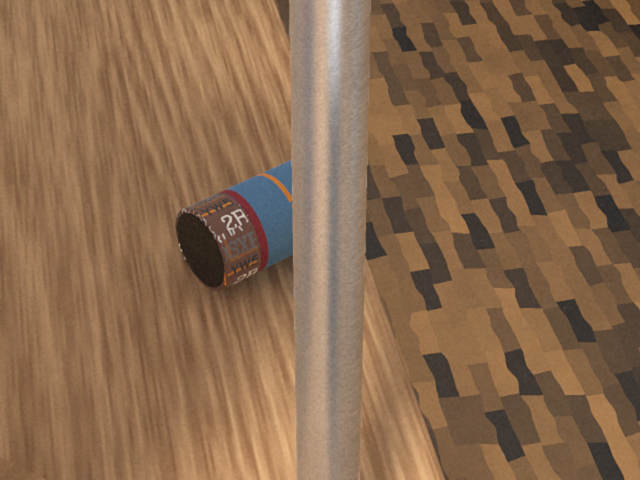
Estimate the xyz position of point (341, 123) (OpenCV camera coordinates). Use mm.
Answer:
(4, -19, 242)

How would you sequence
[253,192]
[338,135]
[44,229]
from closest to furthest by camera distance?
[338,135], [253,192], [44,229]

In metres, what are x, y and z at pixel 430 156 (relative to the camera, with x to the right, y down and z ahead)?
(0.116, -0.088, 1.569)

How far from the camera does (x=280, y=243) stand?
431 mm

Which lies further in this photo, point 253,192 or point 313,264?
point 253,192

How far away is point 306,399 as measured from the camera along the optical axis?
28.2 cm

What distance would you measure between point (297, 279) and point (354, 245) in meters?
0.014

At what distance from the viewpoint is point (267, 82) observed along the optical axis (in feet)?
1.725

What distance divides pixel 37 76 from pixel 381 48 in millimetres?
1238

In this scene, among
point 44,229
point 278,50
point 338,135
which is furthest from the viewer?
point 278,50

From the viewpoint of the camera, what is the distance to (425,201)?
59.31 inches

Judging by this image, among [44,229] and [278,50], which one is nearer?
[44,229]

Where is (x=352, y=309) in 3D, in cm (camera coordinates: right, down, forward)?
(0.6, 1.3, 26.9)

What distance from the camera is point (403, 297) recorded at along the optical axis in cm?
138.8

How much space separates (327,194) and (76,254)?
0.696 feet

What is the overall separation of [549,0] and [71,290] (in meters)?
1.475

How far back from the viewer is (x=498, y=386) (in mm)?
1294

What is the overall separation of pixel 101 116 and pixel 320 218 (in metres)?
0.268

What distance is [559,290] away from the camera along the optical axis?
1396 mm

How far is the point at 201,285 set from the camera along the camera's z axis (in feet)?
1.436

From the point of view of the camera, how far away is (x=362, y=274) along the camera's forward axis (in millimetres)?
267

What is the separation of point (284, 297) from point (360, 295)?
0.543 ft
